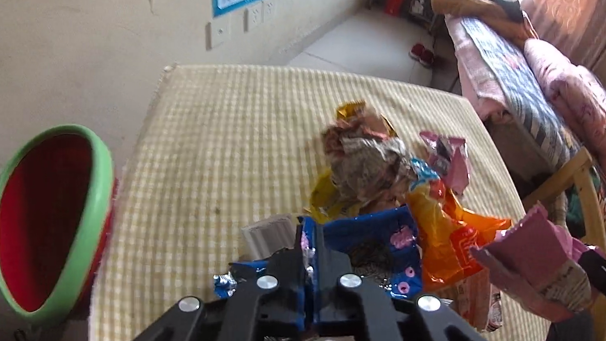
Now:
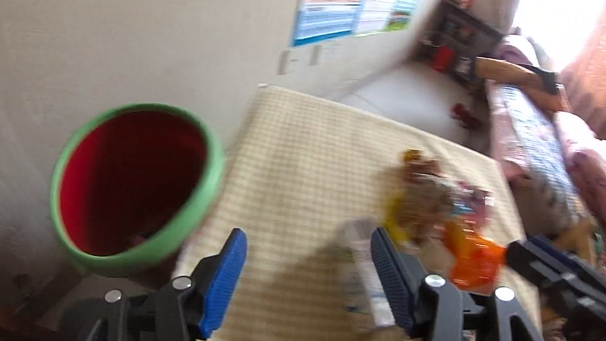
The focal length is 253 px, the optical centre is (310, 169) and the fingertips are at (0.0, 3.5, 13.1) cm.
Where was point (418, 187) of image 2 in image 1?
[348, 161]
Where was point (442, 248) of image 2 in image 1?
[407, 233]
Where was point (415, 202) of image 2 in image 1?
[348, 180]
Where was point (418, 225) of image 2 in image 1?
[367, 207]
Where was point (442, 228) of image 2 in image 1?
[401, 205]
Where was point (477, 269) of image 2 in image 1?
[459, 256]
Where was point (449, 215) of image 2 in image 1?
[407, 188]
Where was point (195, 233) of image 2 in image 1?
[95, 268]
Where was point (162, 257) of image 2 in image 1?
[73, 303]
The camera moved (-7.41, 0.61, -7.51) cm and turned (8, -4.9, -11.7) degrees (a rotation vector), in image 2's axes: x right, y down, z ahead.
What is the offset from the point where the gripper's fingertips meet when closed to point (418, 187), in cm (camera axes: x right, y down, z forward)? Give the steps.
Match in image 1: (348, 161)
Lens distortion: too large to triangulate
Depth by eye ≈ 24.5 cm
Right of the camera ≈ 11.3 cm
Down from the camera ≈ 1.9 cm
Offset = (right, down, depth) − fingertips = (11.3, 1.9, 24.5) − (0.0, 3.5, 13.1) = (11.3, -1.6, 11.4) cm
Would the fingertips close on that exact spot? no
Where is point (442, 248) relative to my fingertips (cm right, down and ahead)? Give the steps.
Match in image 1: (407, 233)
Lens distortion: too large to triangulate
Depth by eye ≈ 24.8 cm
Right of the camera ≈ 15.0 cm
Down from the camera ≈ 9.0 cm
Offset = (right, down, depth) − fingertips = (15.0, 9.0, 24.8) − (0.0, 3.5, 13.1) = (15.0, 5.5, 11.7) cm
Would the fingertips close on that exact spot? no
